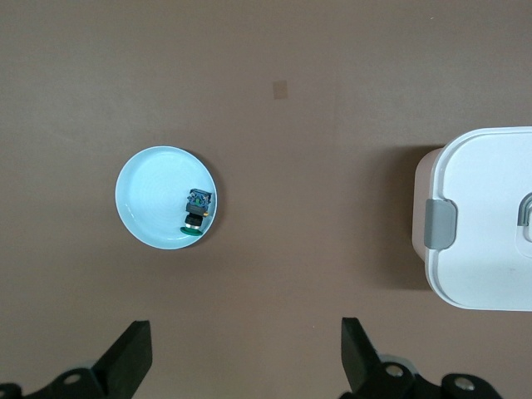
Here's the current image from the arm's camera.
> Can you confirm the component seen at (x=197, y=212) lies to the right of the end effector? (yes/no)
No
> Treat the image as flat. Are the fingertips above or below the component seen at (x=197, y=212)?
Below.
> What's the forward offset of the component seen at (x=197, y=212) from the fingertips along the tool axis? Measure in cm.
39.2 centimeters.
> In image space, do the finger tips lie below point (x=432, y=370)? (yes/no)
No.
